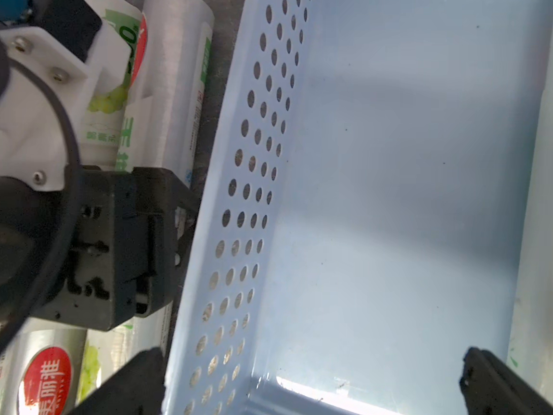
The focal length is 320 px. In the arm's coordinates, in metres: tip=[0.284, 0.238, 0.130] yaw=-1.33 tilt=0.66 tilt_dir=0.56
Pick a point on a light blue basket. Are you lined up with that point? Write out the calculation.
Light blue basket: at (351, 277)
Going straight down, the gripper lands at: (352, 304)
Error right in the image: about 0.000 m
Error up in the image: about 0.016 m
Image right, in the arm's axes = (cos(yaw), sin(yaw)) = (cos(-1.33), sin(-1.33)) = (0.238, -0.971)
Image up, in the arm's axes = (-sin(yaw), cos(yaw)) = (0.971, 0.238)
Move = error right * image right + error up * image up = 0.000 * (0.238, -0.971) + 0.016 * (0.971, 0.238) = (0.016, 0.004) m
New position = tip + move = (0.284, 0.238) + (0.016, 0.004) = (0.300, 0.242) m
Distance to move = sqrt(0.016^2 + 0.004^2) = 0.016 m
Lined up (within 0.02 m)? 0.016 < 0.02, so yes
